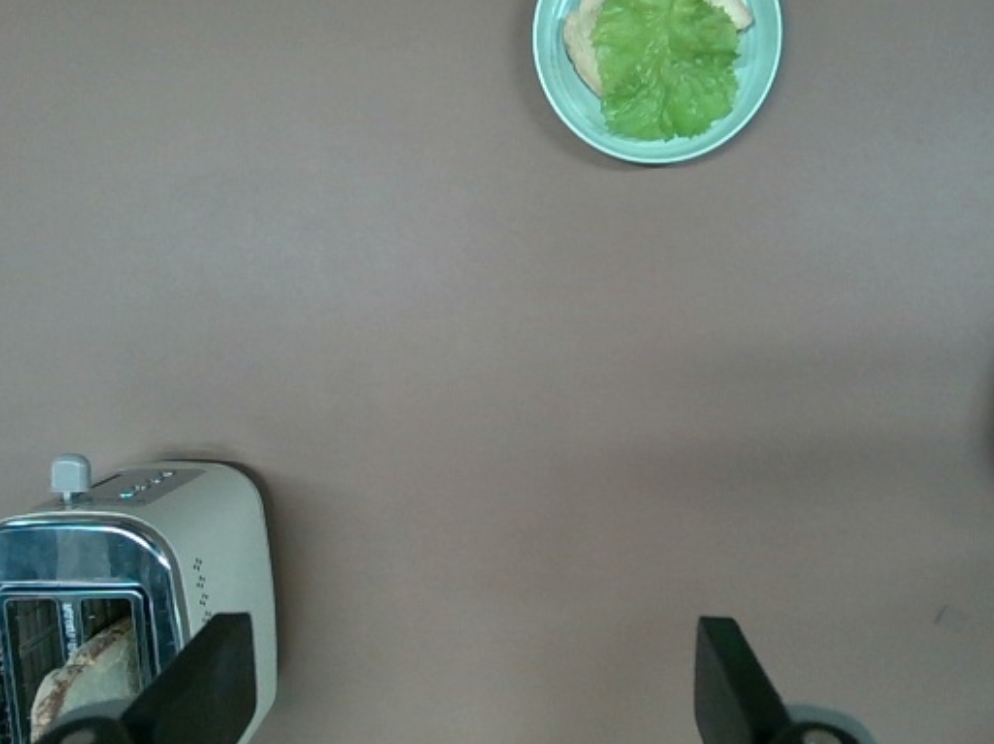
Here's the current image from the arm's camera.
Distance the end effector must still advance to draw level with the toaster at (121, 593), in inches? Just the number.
13.0
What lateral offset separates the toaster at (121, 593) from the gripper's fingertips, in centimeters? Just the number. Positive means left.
+26.1
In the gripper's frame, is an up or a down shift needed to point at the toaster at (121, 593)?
down
